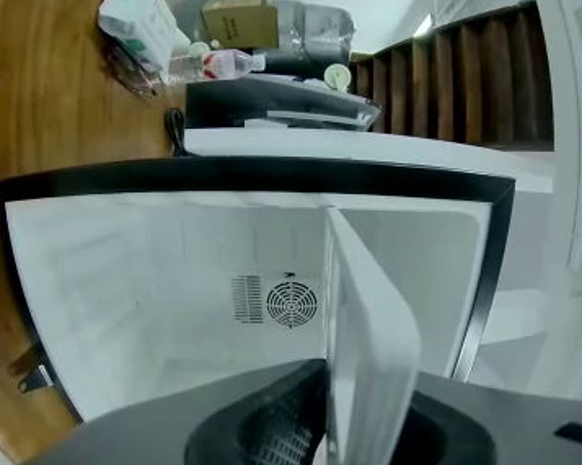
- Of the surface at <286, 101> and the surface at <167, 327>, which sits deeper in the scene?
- the surface at <286, 101>
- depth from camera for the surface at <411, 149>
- 115.9 cm
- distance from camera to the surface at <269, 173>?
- 15.3 cm
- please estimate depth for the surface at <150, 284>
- 40.4 cm
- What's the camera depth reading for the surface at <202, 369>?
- 45.0 cm
